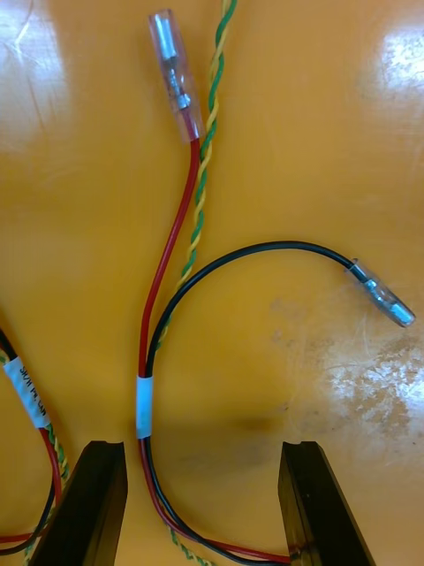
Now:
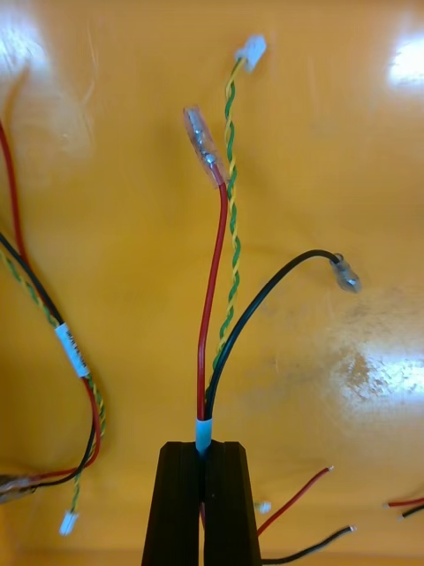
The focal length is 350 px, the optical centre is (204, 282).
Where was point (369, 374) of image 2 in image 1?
[410, 425]
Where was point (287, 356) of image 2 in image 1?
[304, 400]
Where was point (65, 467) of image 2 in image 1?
[16, 532]
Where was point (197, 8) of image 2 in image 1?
out of view
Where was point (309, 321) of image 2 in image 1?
[336, 356]
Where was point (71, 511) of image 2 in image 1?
out of view
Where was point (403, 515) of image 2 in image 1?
out of view
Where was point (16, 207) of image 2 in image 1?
out of view
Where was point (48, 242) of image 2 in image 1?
out of view
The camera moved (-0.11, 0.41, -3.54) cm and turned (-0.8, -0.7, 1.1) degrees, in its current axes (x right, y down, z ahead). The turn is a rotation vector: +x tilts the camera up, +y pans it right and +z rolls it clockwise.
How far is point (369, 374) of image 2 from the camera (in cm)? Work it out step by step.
In image 1: (410, 425)
Lens distortion: small
Corrected for the turn = (410, 425) rotated by (0.8, 0.7, -1.1) degrees = (417, 416)
Shift in x = 417 - 369 = 48 px
Pixels from centre = 417 - 204 = 213 px
Depth = (focal length * move right - pixels from centre * move ahead) / shift = (350 * (-0.11) - 213 * (-3.54)) / 48 = (-38.5 - (-754.02)) / 48 = 715.52 / 48 = 14.9 cm
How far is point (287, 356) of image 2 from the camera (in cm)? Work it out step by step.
In image 1: (304, 400)
Lens distortion: small
Corrected for the turn = (304, 400) rotated by (0.8, 0.7, -1.1) degrees = (310, 393)
Shift in y = 393 - 356 = 37 px
Pixels from centre = 393 - 282 = 111 px
Depth = (focal length * move down - pixels from centre * move ahead) / shift = (350 * 0.41 - 111 * (-3.54)) / 37 = (143.5 - (-392.94)) / 37 = 536.44 / 37 = 14.5 cm
